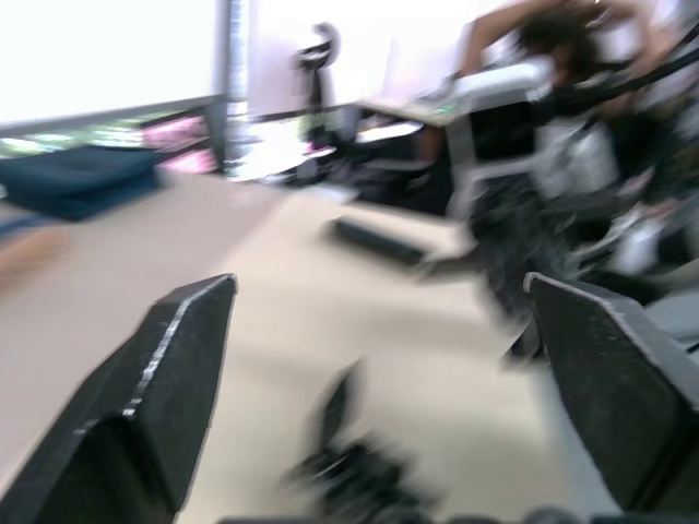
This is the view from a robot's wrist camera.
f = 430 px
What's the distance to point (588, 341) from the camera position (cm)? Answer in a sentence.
Looking through the camera, point (588, 341) is about 7.8 cm away.
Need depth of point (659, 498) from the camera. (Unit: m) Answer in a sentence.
In this image, the depth of point (659, 498) is roughly 0.062 m.
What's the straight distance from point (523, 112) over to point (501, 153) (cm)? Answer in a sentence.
In the real scene, point (523, 112) and point (501, 153) are separated by 2.4 cm, point to point.
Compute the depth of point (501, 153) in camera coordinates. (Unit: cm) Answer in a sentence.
The distance between the lens and point (501, 153) is 23.5 cm.
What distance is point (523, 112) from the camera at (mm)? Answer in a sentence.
The z-distance from the camera to point (523, 112) is 219 mm.
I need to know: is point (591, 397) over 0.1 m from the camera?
no
